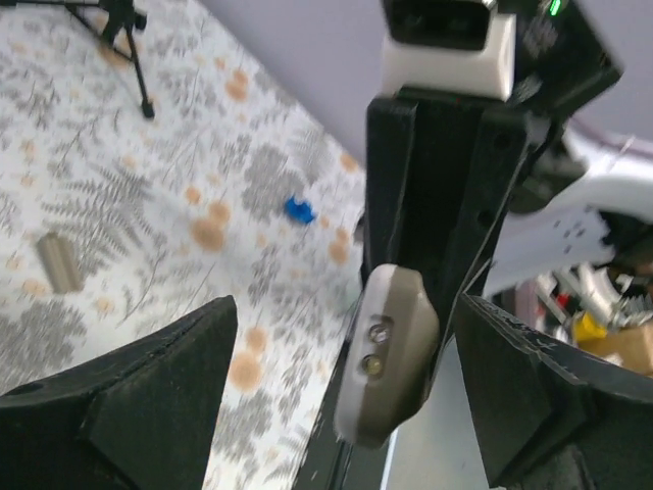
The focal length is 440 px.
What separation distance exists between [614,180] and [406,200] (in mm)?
246

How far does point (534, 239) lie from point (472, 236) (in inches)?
14.15

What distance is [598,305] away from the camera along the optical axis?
1133 millimetres

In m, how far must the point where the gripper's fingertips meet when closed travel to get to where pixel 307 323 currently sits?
0.45

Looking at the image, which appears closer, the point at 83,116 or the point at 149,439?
the point at 149,439

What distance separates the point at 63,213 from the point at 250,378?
10.11 inches

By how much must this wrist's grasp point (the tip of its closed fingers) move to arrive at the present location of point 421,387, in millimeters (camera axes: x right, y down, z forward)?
(20, 19, -29)

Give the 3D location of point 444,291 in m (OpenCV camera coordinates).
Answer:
(0.051, 0.020, 0.185)

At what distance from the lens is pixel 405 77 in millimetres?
197

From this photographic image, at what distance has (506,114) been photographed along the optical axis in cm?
17.8

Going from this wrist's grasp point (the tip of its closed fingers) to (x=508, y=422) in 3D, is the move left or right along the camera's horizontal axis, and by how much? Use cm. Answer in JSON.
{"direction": "right", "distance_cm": 3.4}

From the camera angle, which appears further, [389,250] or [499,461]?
[389,250]

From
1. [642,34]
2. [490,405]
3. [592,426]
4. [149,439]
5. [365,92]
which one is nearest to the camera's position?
[592,426]

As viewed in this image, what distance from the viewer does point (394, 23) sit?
0.18 m

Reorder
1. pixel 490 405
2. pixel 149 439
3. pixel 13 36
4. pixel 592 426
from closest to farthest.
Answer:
pixel 592 426 → pixel 149 439 → pixel 490 405 → pixel 13 36

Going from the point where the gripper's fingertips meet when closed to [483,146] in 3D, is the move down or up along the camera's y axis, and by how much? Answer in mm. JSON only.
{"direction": "up", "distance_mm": 62}

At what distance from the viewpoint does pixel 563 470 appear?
0.07 m

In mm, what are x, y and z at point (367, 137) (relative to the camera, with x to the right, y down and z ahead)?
(18, -46, 187)

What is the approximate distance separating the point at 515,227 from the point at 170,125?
45.8 centimetres

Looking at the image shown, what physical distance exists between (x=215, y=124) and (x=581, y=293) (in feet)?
3.30

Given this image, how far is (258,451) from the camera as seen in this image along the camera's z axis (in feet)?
1.52

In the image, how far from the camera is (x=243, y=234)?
0.59 meters

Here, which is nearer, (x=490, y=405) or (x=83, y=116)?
(x=490, y=405)

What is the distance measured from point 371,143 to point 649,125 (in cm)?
71.2

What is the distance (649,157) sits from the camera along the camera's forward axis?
365mm

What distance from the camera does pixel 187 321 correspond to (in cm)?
11.9

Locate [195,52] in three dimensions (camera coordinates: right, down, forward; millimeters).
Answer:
(-202, -298, 691)
